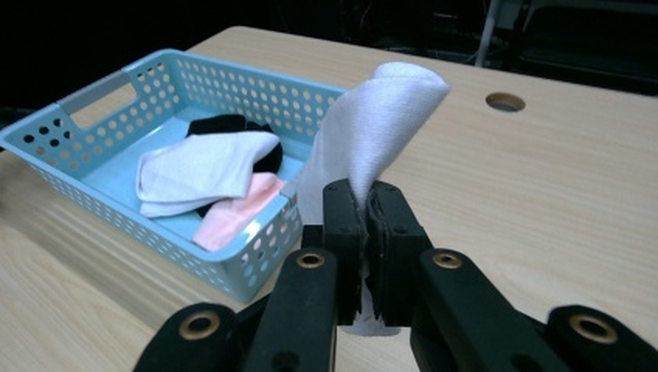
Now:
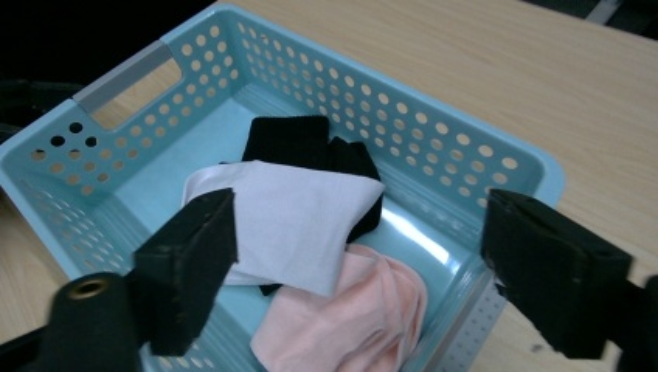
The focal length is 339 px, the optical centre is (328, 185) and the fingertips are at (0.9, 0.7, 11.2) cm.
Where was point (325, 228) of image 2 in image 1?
[238, 160]
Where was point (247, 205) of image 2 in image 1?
[187, 160]
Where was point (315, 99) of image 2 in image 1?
[234, 104]
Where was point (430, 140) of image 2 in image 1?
[315, 110]
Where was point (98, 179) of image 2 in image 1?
[70, 166]
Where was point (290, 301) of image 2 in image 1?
[219, 210]
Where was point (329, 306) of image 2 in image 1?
[245, 209]
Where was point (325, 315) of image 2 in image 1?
[242, 214]
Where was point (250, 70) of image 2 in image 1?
[188, 95]
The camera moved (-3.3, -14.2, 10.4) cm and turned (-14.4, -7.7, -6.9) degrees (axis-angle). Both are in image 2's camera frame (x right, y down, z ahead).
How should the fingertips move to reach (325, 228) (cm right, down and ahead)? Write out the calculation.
In image 1: (238, 160)
Lens distortion: small
With the camera's turn undone = (238, 160) rotated by (14.4, 7.7, 6.9) degrees = (291, 64)
Parallax in y = 64 - 228 = -164 px
Pixels from centre = 64 - 185 = -121 px
Depth = (focal length * move down - pixels from centre * move ahead) / parallax = (339 * (-14.2) - (-121) * 10.4) / (-164) = (-4813.8 - (-1258.4)) / (-164) = -3555.4 / (-164) = 21.7 cm
Right of the camera = (x - centre x) * depth / focal length = (325 - 328) * 21.7 / 339 = -0.2 cm
Down from the camera = (y - centre y) * depth / focal length = (228 - 185) * 21.7 / 339 = 2.8 cm
Offset = (right, down, depth) - fingertips = (-0.2, 2.8, 21.7) - (0.9, 0.7, 11.2) = (-1.1, 2.1, 10.5) cm
Between the fingers? no
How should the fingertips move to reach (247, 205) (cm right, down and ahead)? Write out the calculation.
In image 1: (187, 160)
Lens distortion: small
With the camera's turn undone = (187, 160) rotated by (14.4, 7.7, 6.9) degrees = (241, 59)
Parallax in y = 59 - 205 = -146 px
Pixels from centre = 59 - 185 = -126 px
Depth = (focal length * move down - pixels from centre * move ahead) / parallax = (339 * (-14.2) - (-126) * 10.4) / (-146) = (-4813.8 - (-1310.4)) / (-146) = -3503.4 / (-146) = 24.0 cm
Right of the camera = (x - centre x) * depth / focal length = (247 - 328) * 24.0 / 339 = -5.7 cm
Down from the camera = (y - centre y) * depth / focal length = (205 - 185) * 24.0 / 339 = 1.4 cm
Offset = (right, down, depth) - fingertips = (-5.7, 1.4, 24.0) - (0.9, 0.7, 11.2) = (-6.6, 0.7, 12.8) cm
Between the fingers? no
